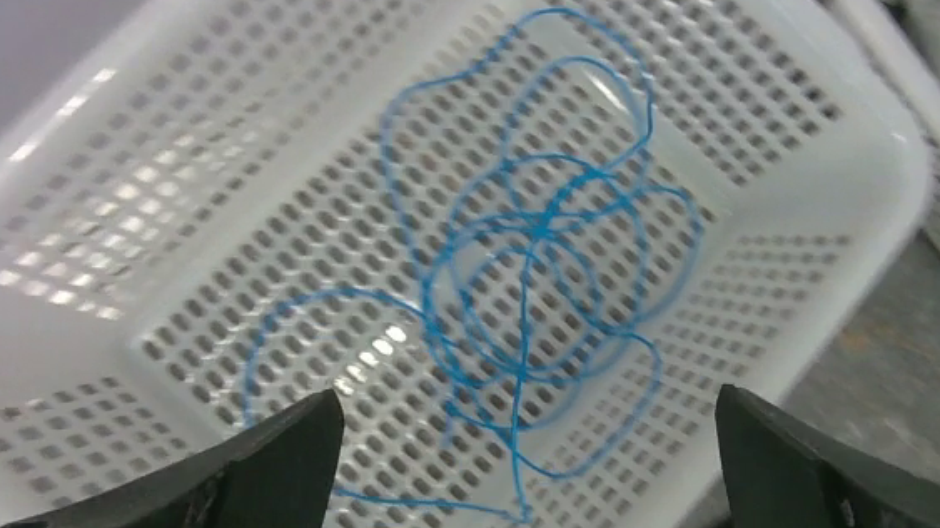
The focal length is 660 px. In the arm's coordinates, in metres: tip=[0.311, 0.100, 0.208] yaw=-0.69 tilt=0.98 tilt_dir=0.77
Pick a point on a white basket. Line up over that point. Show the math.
White basket: at (189, 184)
Where the gripper would land: (477, 396)
Gap right in the picture ≈ -0.130 m
Gap up in the picture ≈ 0.095 m
Picture right, in the arm's axes = (cos(yaw), sin(yaw)) = (cos(-0.69), sin(-0.69)) = (0.771, -0.637)
Picture up, in the arm's axes = (-sin(yaw), cos(yaw)) = (0.637, 0.771)
Move = gap right × picture right + gap up × picture up = -0.130 × (0.771, -0.637) + 0.095 × (0.637, 0.771) = (-0.040, 0.156) m
Goal = tip + move = (0.311, 0.100) + (-0.040, 0.156) = (0.271, 0.256) m
Distance to move = √((-0.040)² + 0.156²) = 0.161 m
Already lined up (within 0.02 m)? 0.161 ≥ 0.02, so no
